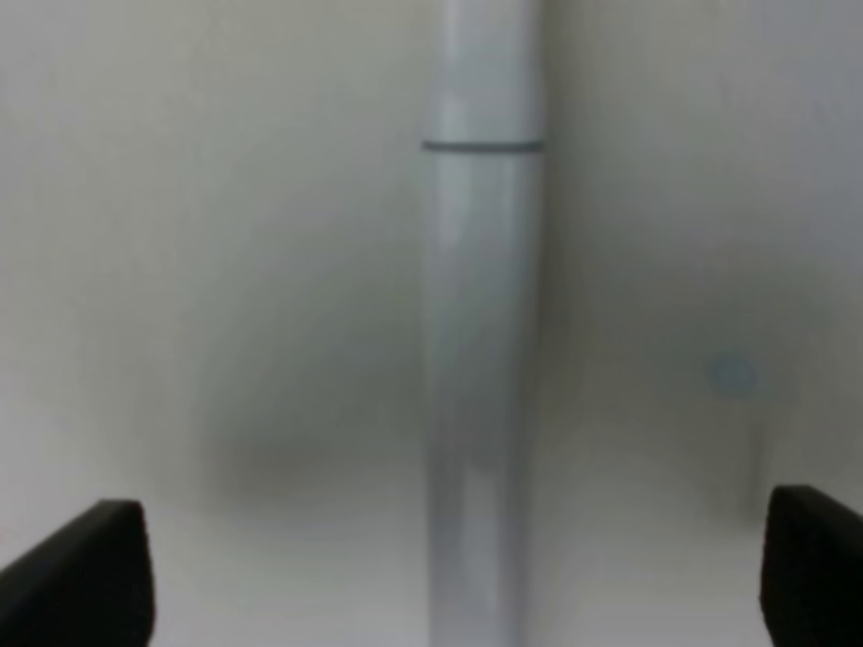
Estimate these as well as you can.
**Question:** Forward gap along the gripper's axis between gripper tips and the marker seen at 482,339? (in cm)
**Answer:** 0.5

